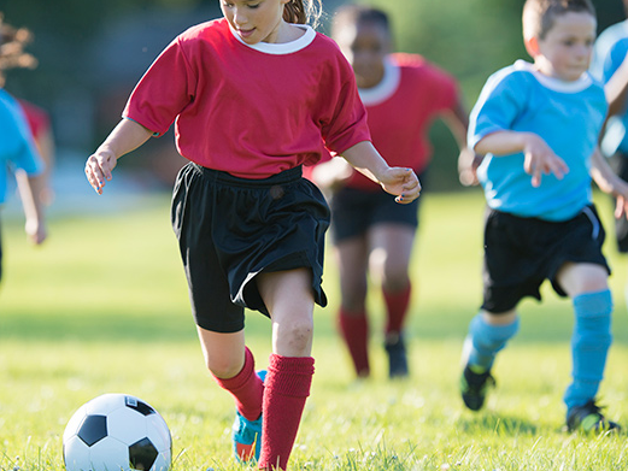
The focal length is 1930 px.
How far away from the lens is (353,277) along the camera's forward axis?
45.8 feet

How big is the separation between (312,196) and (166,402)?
10.9ft

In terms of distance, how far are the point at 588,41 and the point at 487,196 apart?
1029mm

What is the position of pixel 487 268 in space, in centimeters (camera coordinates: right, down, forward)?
(88, 16, 977)

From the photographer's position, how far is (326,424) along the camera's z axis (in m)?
9.38

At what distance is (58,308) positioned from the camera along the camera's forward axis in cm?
2597

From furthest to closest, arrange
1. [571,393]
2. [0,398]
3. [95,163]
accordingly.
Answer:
[0,398] > [571,393] > [95,163]

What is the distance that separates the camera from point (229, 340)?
799cm

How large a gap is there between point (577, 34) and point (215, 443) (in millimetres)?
2606

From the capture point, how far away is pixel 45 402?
35.8 ft

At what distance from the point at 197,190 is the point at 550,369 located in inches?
264

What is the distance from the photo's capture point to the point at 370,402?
10.9 meters

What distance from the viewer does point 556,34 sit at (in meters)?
9.30

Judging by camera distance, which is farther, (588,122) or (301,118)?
(588,122)

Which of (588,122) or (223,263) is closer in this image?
(223,263)

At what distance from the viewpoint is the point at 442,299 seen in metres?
27.6

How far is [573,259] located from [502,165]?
73cm

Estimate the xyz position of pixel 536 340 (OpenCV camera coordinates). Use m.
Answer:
(2.30, 1.08, 19.95)

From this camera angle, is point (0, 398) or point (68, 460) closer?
point (68, 460)

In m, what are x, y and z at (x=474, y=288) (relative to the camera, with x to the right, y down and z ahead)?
(2.45, 0.81, 29.53)

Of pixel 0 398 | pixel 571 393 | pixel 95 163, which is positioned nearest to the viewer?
pixel 95 163

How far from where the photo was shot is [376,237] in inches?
532

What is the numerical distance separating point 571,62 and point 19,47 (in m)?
4.95
